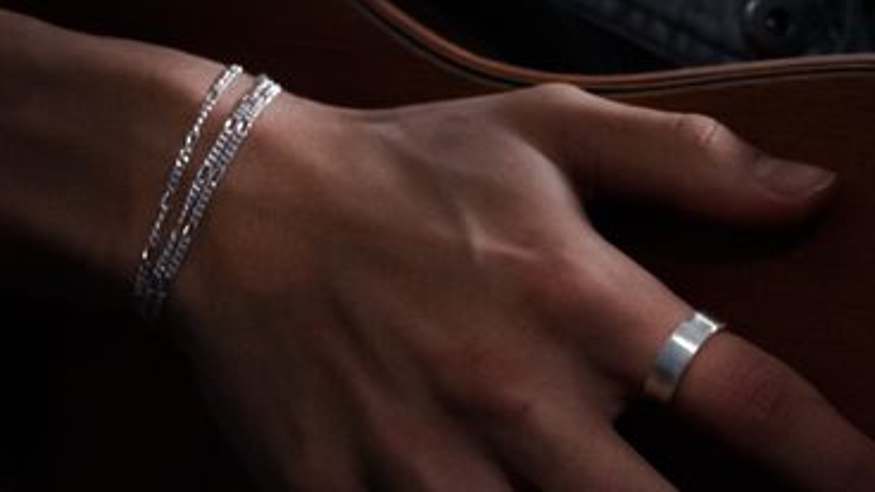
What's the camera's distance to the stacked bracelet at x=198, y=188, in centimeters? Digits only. 57.3
